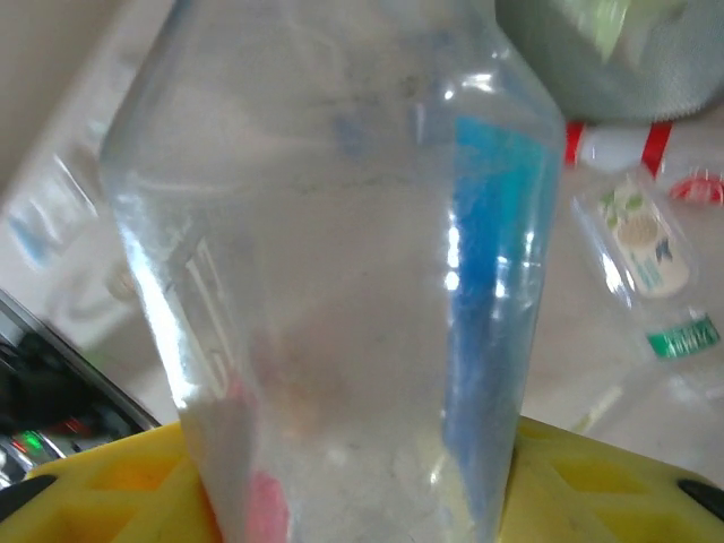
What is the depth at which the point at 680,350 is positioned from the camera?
295mm

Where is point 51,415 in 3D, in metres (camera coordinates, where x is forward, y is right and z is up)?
(0.429, -0.300, -0.140)

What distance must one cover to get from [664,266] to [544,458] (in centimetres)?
28.1

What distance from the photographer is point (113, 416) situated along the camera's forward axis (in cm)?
44.7

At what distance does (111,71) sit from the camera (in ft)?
1.821

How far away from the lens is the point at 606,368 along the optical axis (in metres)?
0.339

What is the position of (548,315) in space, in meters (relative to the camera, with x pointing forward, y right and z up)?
(0.358, 0.152, -0.035)

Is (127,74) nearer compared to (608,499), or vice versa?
(608,499)

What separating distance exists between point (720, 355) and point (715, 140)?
0.147m

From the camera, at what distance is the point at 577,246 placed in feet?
1.190

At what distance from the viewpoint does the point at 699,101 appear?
0.311 metres

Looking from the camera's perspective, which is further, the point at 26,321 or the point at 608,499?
the point at 26,321

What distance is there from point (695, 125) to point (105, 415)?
1.893ft

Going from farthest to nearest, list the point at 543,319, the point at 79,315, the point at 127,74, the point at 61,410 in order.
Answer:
1. the point at 127,74
2. the point at 79,315
3. the point at 61,410
4. the point at 543,319

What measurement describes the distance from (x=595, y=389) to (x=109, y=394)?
457 mm

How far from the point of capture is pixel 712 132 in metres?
0.308

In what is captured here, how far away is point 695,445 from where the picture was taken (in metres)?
0.283
